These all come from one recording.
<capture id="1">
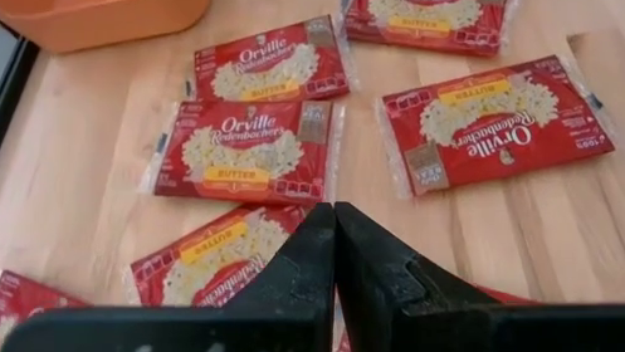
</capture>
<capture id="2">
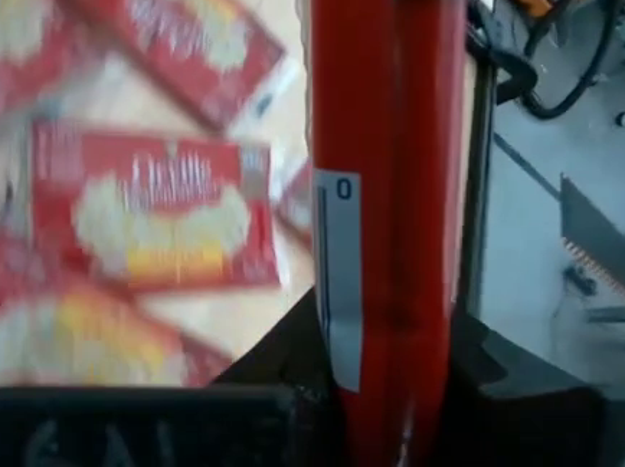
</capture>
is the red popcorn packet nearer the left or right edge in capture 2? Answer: Left
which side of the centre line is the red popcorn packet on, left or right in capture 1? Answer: Right
